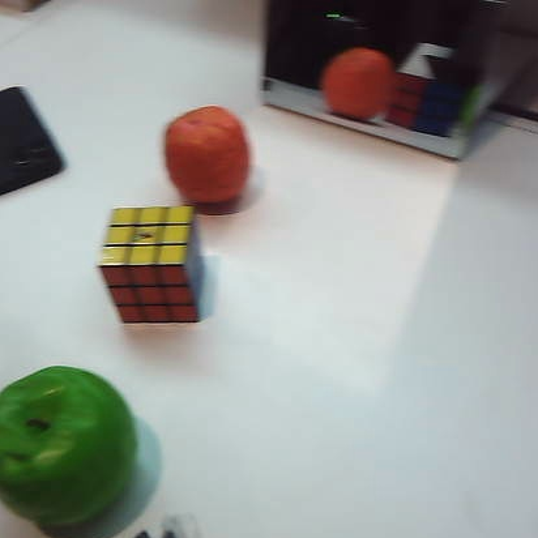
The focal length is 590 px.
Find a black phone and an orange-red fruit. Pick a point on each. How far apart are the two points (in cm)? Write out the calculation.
Black phone: pixel (12, 150), depth ≈ 55.6 cm
Orange-red fruit: pixel (205, 146), depth ≈ 43.5 cm
Difference in the image plane ≈ 18.4 cm
Depth difference = 55.6 - 43.5 = 12.1 cm
Distance = √(difference in the image plane² + depth difference²) = √(18.4² + 12.1²) = 22.0 cm
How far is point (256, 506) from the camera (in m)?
0.323
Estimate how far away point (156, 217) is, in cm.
39.8
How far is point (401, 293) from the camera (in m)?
0.405
